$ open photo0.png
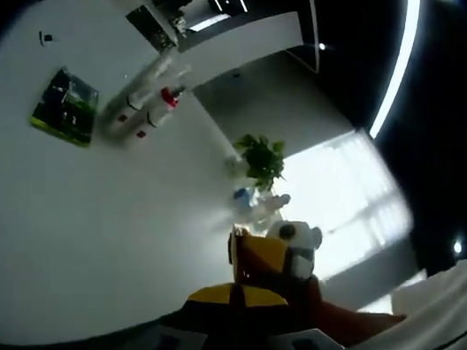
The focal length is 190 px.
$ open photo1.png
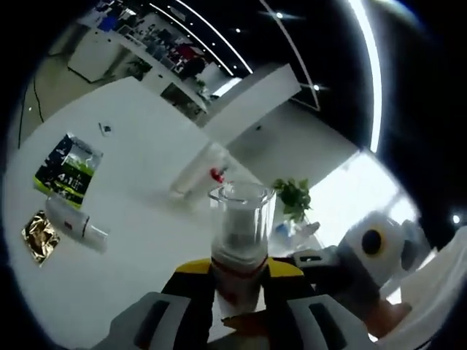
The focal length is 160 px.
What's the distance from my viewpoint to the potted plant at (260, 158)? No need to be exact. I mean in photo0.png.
Close to 1.1 m.
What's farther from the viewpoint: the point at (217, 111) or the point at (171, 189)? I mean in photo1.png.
The point at (217, 111) is farther.
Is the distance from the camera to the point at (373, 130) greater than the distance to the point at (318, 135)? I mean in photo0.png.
nope
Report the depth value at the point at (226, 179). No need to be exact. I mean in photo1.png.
About 0.8 m.
